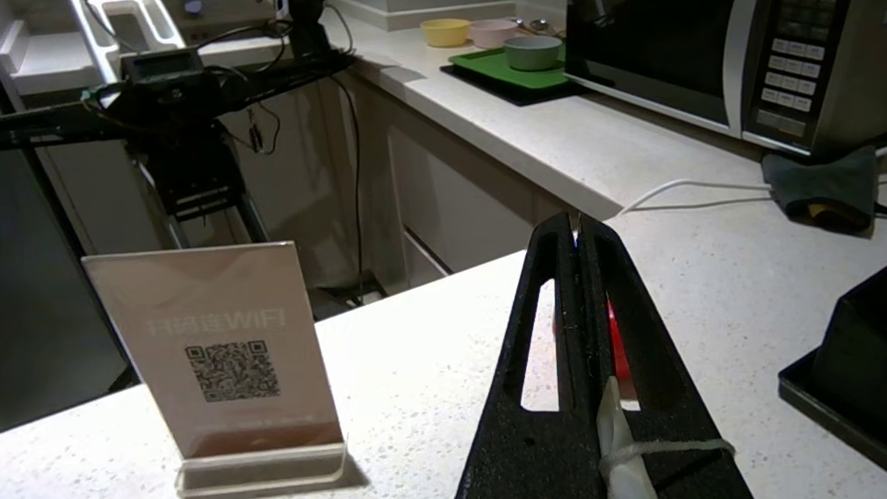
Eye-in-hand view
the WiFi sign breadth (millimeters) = 100
